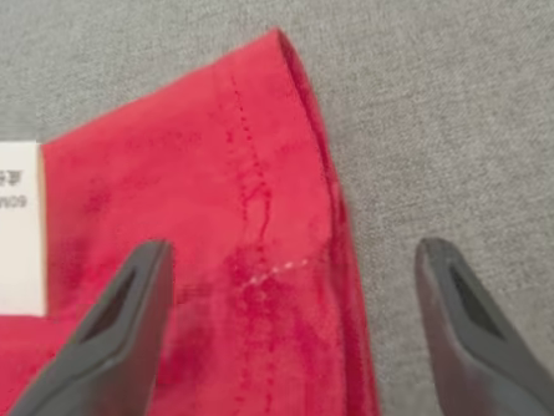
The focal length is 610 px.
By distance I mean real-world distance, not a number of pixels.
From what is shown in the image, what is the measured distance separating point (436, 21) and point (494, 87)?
1.00 inches

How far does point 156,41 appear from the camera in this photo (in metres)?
0.166

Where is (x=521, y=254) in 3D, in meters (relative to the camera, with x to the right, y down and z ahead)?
(0.043, 0.008, 0.105)

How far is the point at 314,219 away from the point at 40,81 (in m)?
0.098

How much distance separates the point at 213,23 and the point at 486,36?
70 millimetres

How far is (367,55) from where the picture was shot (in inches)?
5.52

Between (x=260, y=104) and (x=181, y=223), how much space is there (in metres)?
0.033

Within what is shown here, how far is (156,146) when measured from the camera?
0.149 metres

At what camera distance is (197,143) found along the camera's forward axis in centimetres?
14.5

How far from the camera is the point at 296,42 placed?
0.487 ft

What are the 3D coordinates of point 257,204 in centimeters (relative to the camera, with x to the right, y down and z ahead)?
(-0.4, -0.1, 13.0)

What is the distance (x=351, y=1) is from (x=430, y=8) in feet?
0.066

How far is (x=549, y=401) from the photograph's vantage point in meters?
0.066

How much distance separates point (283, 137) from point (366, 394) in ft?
0.191

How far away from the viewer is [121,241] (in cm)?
14.0

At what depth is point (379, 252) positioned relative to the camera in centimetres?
11.4

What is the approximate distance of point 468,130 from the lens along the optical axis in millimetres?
121

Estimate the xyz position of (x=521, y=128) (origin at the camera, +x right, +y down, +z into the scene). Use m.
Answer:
(0.048, -0.016, 0.118)
